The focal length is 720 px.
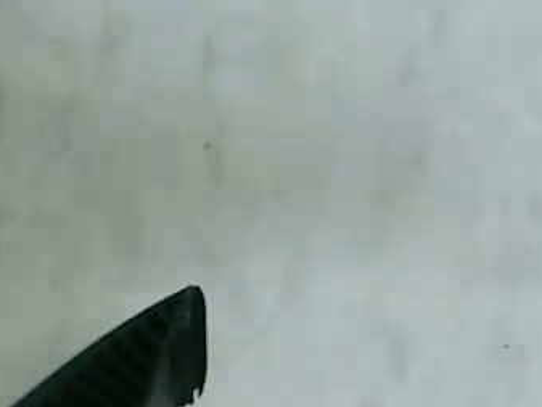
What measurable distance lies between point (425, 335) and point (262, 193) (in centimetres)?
5.0

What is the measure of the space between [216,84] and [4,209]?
0.179ft

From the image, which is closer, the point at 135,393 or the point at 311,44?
the point at 135,393

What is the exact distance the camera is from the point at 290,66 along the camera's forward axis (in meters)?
0.165

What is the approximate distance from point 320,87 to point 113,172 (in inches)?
1.99

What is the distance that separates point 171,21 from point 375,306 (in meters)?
0.079

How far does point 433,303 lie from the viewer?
0.167 metres

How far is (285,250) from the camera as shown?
165 millimetres

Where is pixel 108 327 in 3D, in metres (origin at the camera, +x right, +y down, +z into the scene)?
(-0.036, 0.028, 0.162)

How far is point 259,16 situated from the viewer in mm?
164

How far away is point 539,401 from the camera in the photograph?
0.168m

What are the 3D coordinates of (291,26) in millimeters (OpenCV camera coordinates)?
(5, -40, 165)

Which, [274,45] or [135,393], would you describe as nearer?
[135,393]

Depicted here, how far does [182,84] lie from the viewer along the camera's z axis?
0.163m

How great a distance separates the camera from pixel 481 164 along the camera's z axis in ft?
0.550

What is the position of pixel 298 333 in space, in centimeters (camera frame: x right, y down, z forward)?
(0.6, 3.0, 16.5)

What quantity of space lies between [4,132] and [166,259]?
0.045m

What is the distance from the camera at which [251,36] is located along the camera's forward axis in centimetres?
16.4

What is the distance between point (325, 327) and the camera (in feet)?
0.541

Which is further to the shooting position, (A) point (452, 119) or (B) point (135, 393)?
(A) point (452, 119)

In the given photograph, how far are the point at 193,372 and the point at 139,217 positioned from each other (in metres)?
0.048
